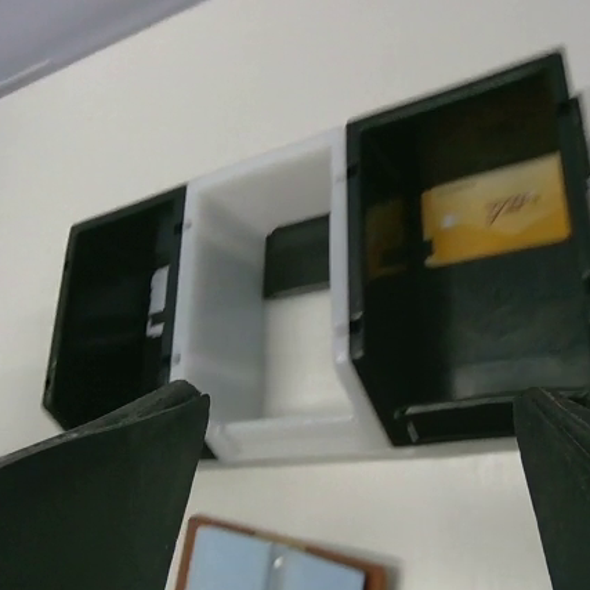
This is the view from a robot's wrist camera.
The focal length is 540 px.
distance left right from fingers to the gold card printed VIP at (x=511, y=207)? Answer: 8.8 cm right
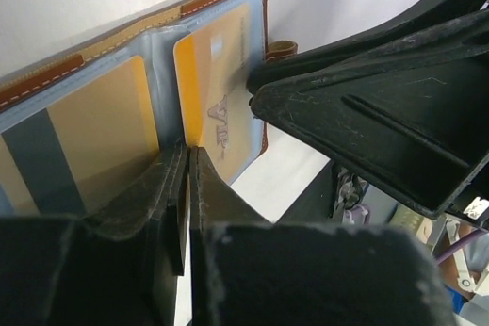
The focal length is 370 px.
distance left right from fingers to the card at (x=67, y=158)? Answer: 3.6 cm left
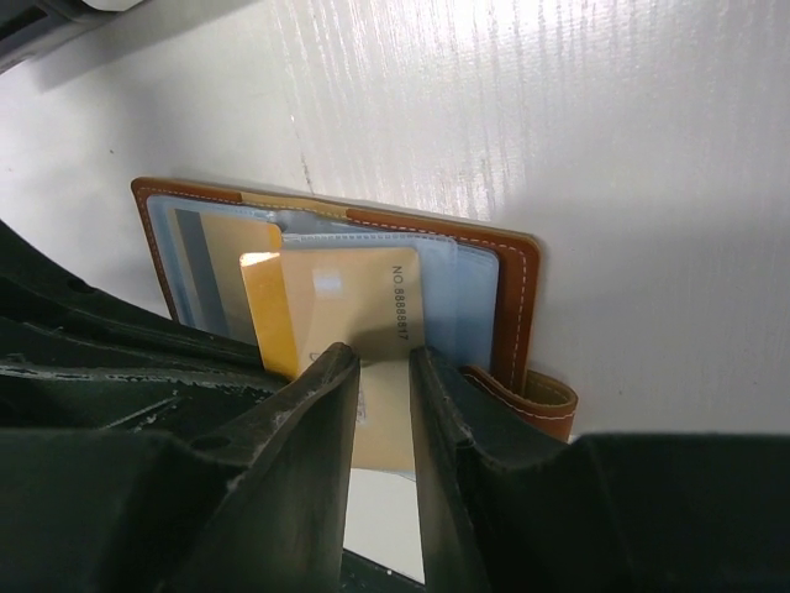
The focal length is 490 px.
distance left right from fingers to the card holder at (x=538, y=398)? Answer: 4.5 cm right
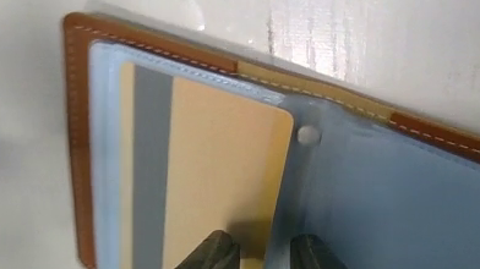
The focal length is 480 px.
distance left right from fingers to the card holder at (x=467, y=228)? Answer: 5.2 cm right
